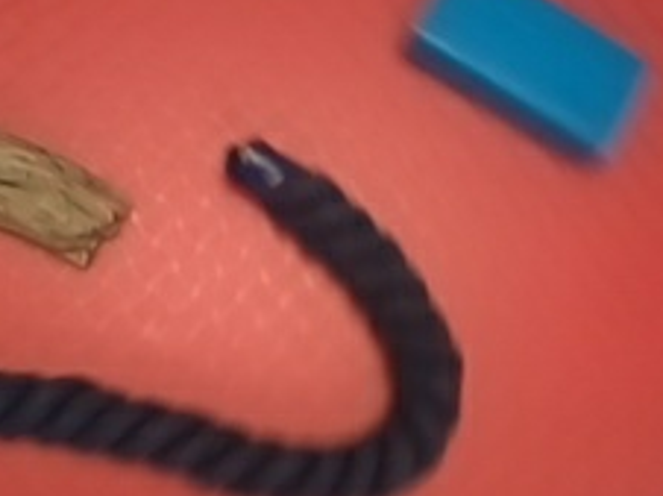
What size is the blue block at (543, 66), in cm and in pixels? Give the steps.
Physical span ≈ 6.1 cm
Endpoints: (433, 1), (630, 118)
Span in pixels = √((630 − 433)² + (118 − 1)²) = 229 px
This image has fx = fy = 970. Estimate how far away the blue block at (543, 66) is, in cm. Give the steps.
Depth = focal length × physical span / span in pixels = 970 × 6.1 / 229 = 25.8 cm
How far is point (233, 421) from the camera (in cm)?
25.3
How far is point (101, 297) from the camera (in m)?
0.25
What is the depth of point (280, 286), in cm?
25.8
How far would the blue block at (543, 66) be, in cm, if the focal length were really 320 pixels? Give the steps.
Depth = focal length × physical span / span in pixels = 320 × 6.1 / 229 = 8.5 cm
